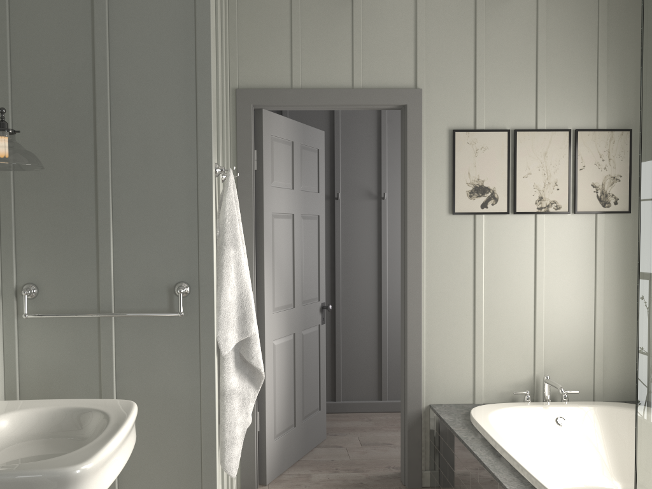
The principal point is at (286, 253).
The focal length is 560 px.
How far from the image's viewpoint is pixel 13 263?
2.01 meters

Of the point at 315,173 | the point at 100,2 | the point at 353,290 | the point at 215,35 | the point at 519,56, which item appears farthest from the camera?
the point at 353,290

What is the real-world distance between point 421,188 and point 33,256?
6.48 ft

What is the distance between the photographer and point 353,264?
14.4ft

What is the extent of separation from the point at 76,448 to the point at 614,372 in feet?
9.47

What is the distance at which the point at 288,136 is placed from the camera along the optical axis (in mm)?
3345

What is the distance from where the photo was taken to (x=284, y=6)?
3024mm

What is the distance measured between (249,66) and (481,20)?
1283 mm

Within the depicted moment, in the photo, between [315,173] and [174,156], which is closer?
[174,156]

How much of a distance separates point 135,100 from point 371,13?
1.61 m

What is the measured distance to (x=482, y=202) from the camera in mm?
3078

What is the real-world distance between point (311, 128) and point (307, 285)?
1.01 meters

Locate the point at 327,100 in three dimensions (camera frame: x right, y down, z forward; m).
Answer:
(0.22, -0.82, 3.03)

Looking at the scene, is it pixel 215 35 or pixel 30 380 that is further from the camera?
pixel 215 35

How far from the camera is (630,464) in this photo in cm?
278

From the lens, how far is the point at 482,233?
122 inches

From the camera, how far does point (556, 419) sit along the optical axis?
9.62 feet

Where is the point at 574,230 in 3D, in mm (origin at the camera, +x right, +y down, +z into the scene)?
(1590, -125, 3113)

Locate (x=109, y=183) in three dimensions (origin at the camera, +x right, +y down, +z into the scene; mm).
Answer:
(-631, -249, 2010)

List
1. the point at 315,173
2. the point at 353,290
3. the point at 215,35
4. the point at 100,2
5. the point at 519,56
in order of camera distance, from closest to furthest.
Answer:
the point at 100,2 < the point at 215,35 < the point at 519,56 < the point at 315,173 < the point at 353,290

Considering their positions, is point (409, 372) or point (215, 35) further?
point (409, 372)

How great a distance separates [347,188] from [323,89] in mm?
1434

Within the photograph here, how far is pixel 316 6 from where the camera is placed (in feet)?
9.94
